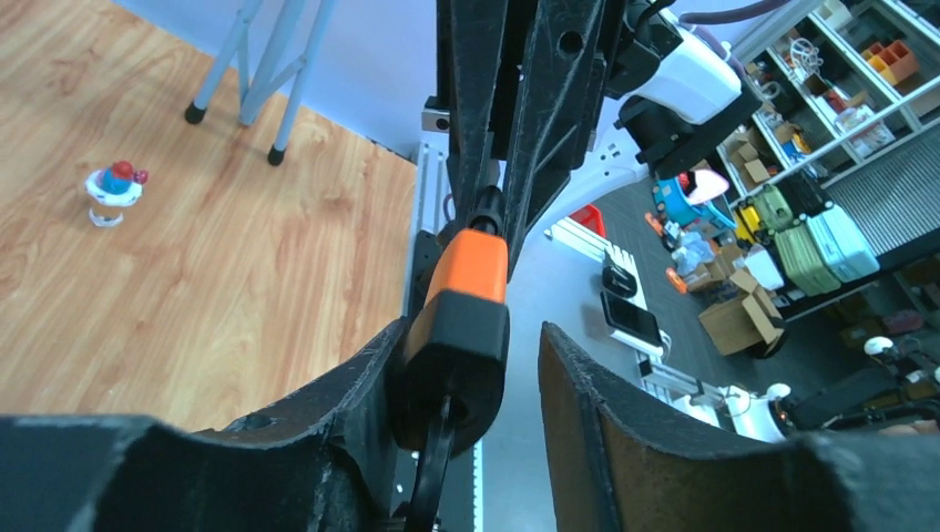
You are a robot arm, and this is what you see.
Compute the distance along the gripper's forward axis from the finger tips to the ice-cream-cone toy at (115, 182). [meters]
0.245m
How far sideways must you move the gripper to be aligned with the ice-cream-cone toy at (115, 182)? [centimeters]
32.3cm to the left
